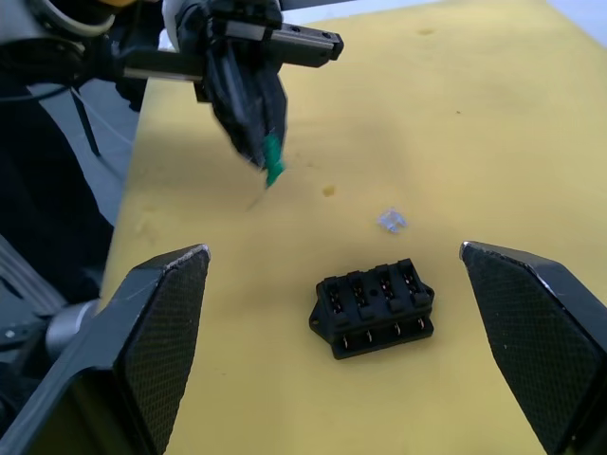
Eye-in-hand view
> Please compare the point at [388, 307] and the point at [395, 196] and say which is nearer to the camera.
The point at [388, 307].
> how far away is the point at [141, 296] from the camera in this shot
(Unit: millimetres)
68 mm.
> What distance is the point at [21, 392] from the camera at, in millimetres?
312 mm.
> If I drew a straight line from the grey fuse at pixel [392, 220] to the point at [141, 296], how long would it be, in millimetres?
247 mm.
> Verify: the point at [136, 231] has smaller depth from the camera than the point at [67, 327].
Yes.
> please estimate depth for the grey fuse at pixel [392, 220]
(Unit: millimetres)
293 mm.
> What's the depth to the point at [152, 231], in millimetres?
309 mm.
